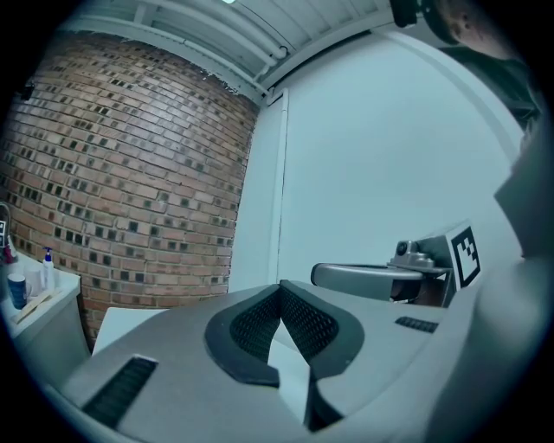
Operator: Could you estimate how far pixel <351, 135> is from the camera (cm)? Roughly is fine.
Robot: Somewhere near 44 cm.
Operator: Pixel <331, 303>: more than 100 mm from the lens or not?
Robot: no
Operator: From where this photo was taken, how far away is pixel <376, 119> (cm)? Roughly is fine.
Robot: Close to 37 cm.
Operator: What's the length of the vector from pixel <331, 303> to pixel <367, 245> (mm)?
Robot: The distance is about 355 mm.
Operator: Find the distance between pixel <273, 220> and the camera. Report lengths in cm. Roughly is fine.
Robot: I'd say 58 cm.
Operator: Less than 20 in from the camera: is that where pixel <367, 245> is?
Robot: yes
